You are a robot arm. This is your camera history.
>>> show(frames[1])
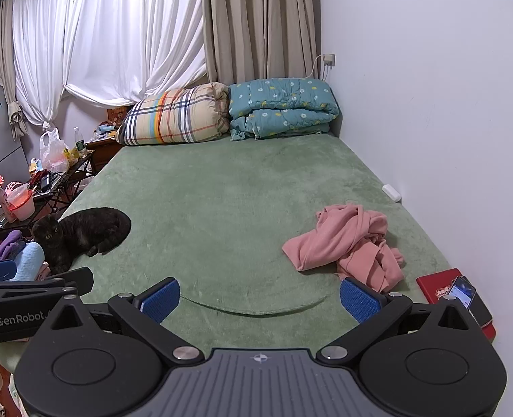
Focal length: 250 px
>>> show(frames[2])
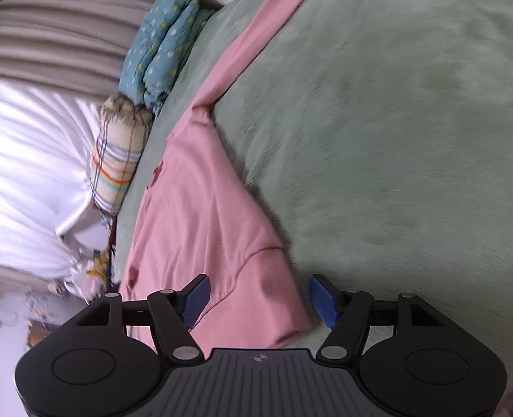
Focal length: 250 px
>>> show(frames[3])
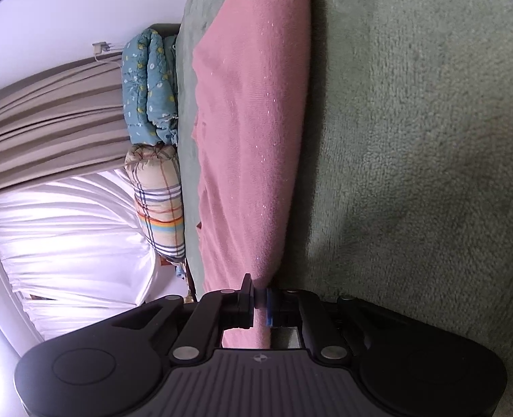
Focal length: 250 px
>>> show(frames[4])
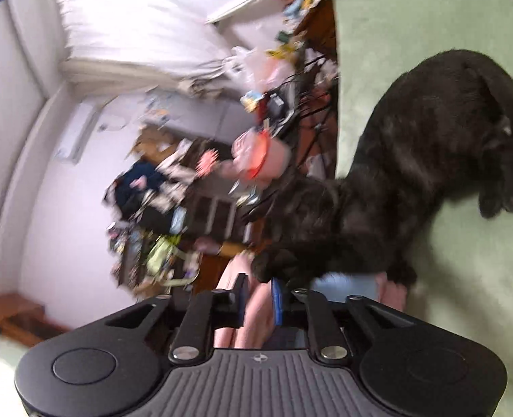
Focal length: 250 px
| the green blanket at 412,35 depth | 330 mm |
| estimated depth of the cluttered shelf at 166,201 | 2076 mm |
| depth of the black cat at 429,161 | 232 mm |
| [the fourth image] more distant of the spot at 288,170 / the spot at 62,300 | The spot at 62,300 |
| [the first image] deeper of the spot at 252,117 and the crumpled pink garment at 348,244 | The spot at 252,117 |
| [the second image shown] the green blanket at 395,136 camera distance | 120 mm |
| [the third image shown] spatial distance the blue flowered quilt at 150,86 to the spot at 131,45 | 320 mm |
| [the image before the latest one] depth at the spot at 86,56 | 1214 mm |
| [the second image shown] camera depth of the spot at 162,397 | 40 mm |
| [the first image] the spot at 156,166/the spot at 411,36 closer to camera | The spot at 411,36 |
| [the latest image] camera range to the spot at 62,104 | 2017 mm |
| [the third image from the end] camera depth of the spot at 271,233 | 179 mm |
